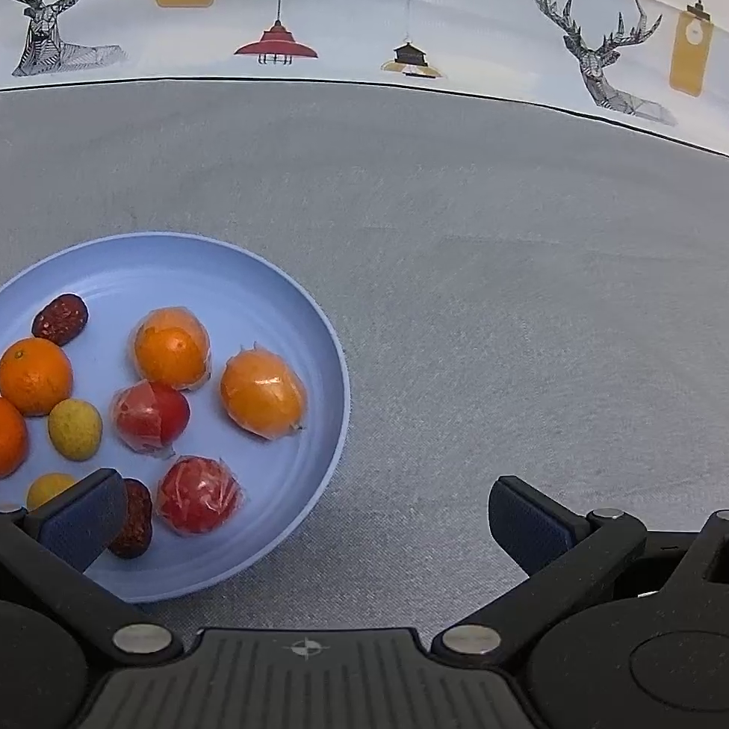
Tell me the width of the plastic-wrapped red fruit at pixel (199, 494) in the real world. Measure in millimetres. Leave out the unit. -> 33
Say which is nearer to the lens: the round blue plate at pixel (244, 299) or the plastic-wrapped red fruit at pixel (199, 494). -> plastic-wrapped red fruit
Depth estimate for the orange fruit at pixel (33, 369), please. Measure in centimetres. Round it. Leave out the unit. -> 24
